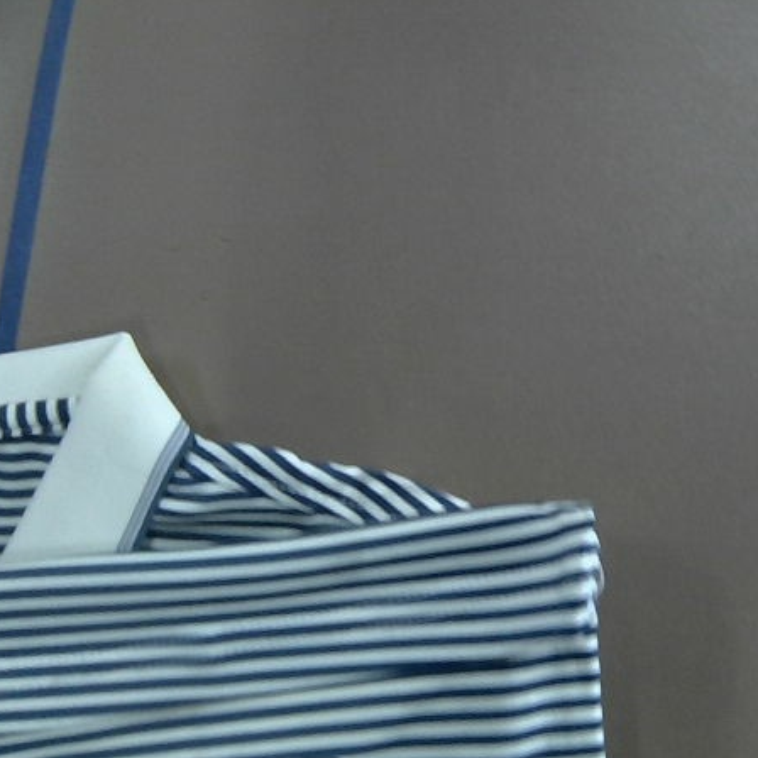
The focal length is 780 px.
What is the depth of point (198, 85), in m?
0.278
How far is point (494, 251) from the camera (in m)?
0.252
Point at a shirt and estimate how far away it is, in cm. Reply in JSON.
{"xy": [175, 594], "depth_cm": 23.7}
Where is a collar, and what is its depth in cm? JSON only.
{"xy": [126, 440], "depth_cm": 25.0}
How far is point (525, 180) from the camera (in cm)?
25.5
